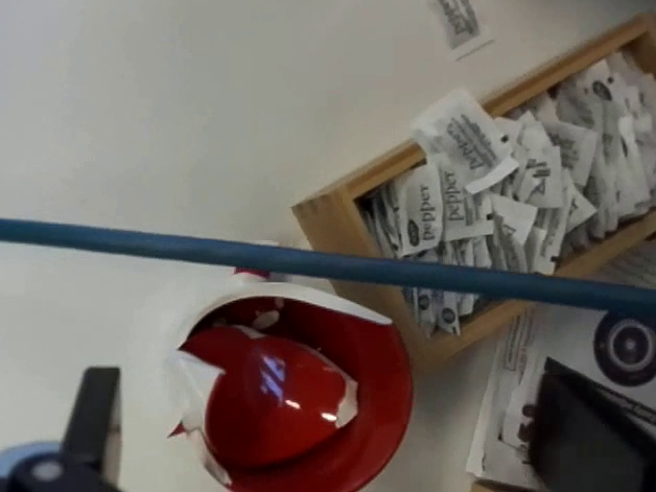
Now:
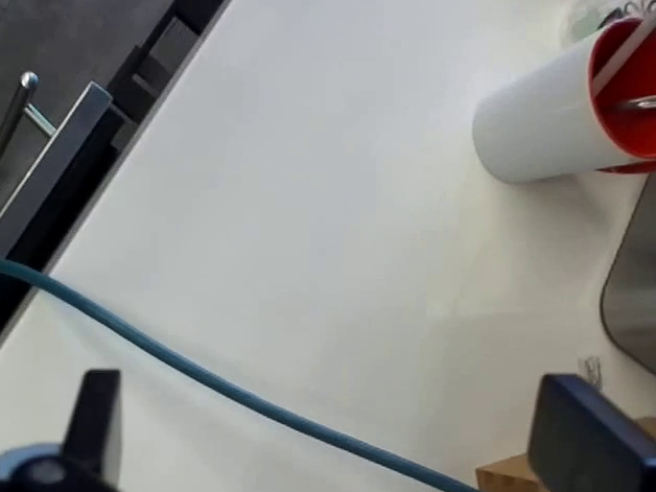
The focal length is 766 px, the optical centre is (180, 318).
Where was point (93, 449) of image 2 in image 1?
on the gripper
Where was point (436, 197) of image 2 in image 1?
out of view
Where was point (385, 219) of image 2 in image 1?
out of view
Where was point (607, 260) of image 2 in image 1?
out of view
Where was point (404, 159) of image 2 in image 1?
out of view
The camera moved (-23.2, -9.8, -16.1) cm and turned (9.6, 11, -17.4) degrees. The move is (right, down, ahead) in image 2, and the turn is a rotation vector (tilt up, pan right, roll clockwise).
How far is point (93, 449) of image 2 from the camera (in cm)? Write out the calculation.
Match in image 1: it moves with the camera, so can't triangulate
Depth: about 12.6 cm
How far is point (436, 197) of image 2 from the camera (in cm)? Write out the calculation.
Match in image 1: out of view, so can't triangulate
Depth: about 55.5 cm
